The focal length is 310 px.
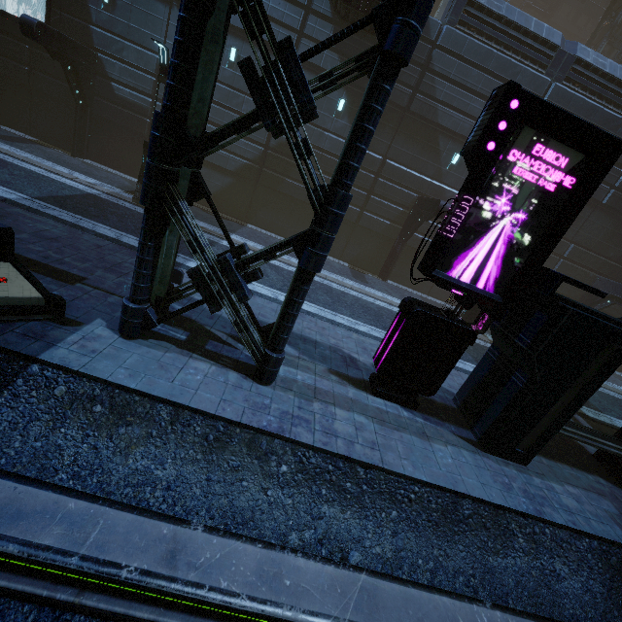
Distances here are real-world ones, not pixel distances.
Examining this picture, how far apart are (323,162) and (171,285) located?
13.0m

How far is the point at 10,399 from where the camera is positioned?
4398mm

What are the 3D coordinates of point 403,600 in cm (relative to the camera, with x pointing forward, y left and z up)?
(387, -115, -360)

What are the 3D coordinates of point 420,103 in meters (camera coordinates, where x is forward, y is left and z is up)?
(15.45, -5.43, 10.31)

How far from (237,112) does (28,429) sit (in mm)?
16477

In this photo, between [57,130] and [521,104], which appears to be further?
[57,130]

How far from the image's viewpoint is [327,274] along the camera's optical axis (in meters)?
14.8

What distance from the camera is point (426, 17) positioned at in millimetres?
3797

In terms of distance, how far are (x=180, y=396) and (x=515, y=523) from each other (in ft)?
20.5

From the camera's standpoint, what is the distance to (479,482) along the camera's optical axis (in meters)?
5.79

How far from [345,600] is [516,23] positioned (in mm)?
21989

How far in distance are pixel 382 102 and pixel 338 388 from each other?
17.0 ft

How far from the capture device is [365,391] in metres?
7.07

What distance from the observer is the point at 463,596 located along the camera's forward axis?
165 inches

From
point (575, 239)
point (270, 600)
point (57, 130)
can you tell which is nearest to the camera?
point (270, 600)

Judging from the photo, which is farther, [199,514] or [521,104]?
[521,104]

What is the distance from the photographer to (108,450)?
4.47m

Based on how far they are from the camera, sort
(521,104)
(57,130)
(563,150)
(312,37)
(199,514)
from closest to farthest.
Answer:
(199,514), (521,104), (563,150), (312,37), (57,130)

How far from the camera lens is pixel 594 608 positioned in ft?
17.6

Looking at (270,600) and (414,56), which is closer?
(270,600)

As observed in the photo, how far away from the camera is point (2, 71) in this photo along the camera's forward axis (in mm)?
15344

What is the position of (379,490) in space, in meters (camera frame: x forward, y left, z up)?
(5.19, -1.14, -2.99)

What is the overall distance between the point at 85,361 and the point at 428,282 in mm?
18185
